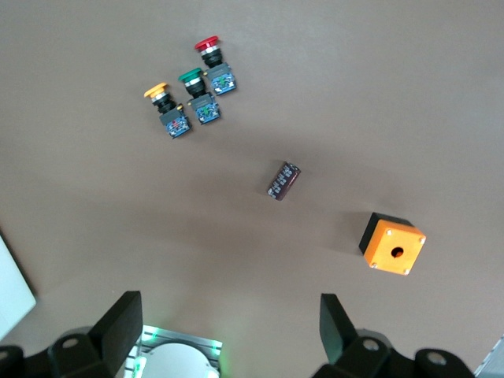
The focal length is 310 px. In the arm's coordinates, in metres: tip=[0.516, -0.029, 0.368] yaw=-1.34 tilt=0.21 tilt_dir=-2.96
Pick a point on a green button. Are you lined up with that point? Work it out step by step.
Green button: pixel (190, 76)
Going straight down, the gripper lands at: (246, 154)
Gap right in the picture: about -0.079 m
Gap up in the picture: about 0.124 m
Picture right, in the arm's axes = (cos(yaw), sin(yaw)) = (cos(-1.34), sin(-1.34)) = (0.229, -0.973)
Picture up, in the arm's axes = (-sin(yaw), cos(yaw)) = (0.973, 0.229)
Move = gap right * picture right + gap up * picture up = -0.079 * (0.229, -0.973) + 0.124 * (0.973, 0.229) = (0.103, 0.105) m
New position = tip + move = (0.516, -0.029) + (0.103, 0.105) = (0.619, 0.076) m
Distance to move = sqrt(0.103^2 + 0.105^2) = 0.147 m
Lined up (within 0.02 m)? 0.147 >= 0.02, so no
